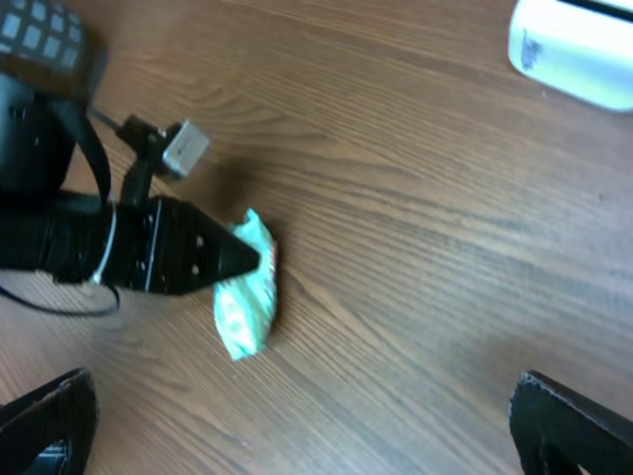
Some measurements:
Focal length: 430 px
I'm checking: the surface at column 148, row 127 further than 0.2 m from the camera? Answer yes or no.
Yes
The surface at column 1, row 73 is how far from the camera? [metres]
About 0.197 m.
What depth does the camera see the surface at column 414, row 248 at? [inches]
Around 13.4 in.
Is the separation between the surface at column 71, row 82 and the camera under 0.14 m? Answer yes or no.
No
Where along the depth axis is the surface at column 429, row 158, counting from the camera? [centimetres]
34.3 cm from the camera.
